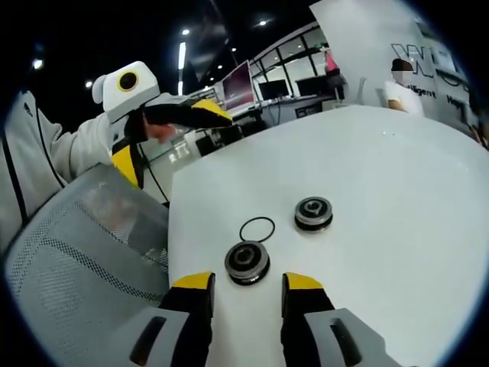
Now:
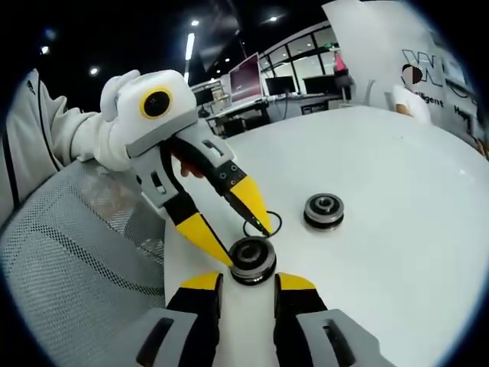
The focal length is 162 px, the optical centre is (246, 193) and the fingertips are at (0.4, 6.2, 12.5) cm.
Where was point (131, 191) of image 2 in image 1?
[132, 203]
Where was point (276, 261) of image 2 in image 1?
[270, 263]
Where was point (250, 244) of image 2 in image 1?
[245, 248]
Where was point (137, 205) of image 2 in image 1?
[139, 216]
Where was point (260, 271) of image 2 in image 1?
[255, 272]
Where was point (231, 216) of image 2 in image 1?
[228, 224]
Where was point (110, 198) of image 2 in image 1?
[112, 210]
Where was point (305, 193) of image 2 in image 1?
[296, 197]
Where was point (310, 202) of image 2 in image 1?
[299, 206]
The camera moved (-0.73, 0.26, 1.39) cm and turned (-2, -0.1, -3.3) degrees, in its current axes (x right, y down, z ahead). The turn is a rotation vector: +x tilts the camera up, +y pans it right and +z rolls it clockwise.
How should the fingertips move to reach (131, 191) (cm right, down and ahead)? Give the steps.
Same point in image 1: (132, 203)
Lens distortion: too large to triangulate
Depth ≈ 24.8 cm
Right of the camera ≈ -21.5 cm
Down from the camera ≈ -0.5 cm
From the fingertips = (right, down, depth) - fingertips = (-21.5, -0.5, 24.8) - (0.4, 6.2, 12.5) = (-21.9, -6.7, 12.3) cm
Would the fingertips close on that exact spot? no
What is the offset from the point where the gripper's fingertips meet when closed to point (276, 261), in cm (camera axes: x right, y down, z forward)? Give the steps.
Same point in image 1: (270, 263)
Lens distortion: too large to triangulate
Depth ≈ 13.1 cm
Right of the camera ≈ 2.7 cm
Down from the camera ≈ 5.9 cm
From the fingertips = (right, down, depth) - fingertips = (2.7, 5.9, 13.1) - (0.4, 6.2, 12.5) = (2.3, -0.3, 0.6) cm
Would the fingertips close on that exact spot? maybe
